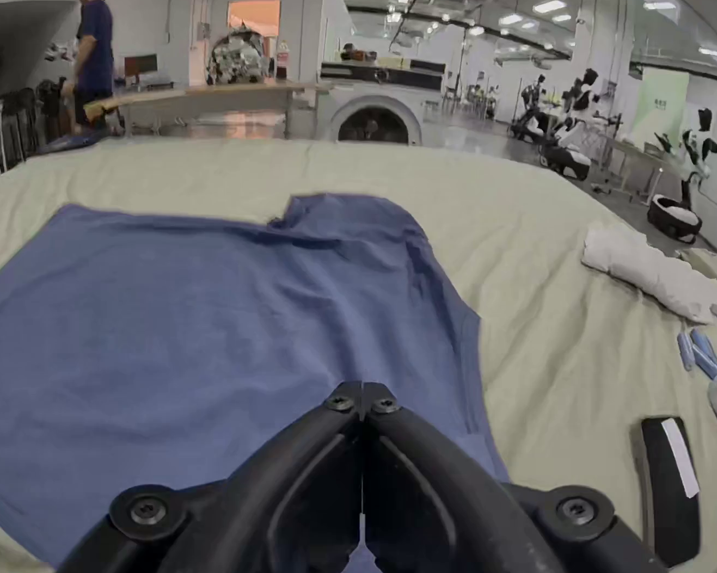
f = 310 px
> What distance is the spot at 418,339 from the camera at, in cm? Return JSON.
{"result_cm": 29.1}
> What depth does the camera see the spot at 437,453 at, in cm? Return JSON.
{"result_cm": 7.8}
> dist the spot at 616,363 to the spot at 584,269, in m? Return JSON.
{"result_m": 0.197}
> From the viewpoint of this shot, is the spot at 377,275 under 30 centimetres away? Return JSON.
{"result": false}
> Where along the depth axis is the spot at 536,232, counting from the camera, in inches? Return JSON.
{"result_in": 19.3}
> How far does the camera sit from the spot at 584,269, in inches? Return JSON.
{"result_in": 16.0}
